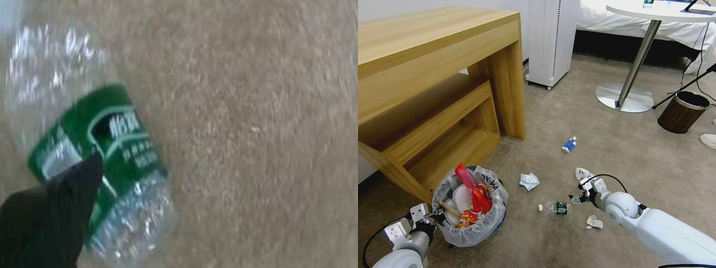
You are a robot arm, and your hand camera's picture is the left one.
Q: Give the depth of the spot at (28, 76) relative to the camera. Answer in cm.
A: The camera is 28.1 cm from the spot at (28, 76).
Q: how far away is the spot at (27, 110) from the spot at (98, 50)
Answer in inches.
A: About 2.4 in.
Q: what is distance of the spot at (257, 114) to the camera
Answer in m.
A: Maybe 0.281 m.
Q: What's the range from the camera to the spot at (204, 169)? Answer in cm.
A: Roughly 26.8 cm.
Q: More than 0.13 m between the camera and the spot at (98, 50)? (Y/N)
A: Y.
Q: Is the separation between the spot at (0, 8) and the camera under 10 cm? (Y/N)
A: N.
